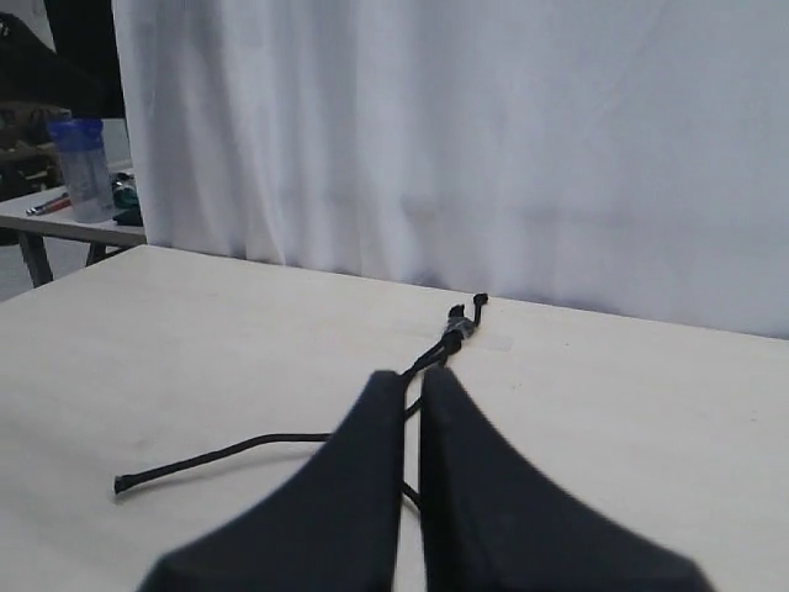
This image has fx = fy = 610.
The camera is 31.6 cm above the table.
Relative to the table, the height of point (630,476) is 0.0 cm.
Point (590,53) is 28.9 cm above the table.
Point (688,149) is 19.7 cm above the table.
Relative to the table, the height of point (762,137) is 21.2 cm.
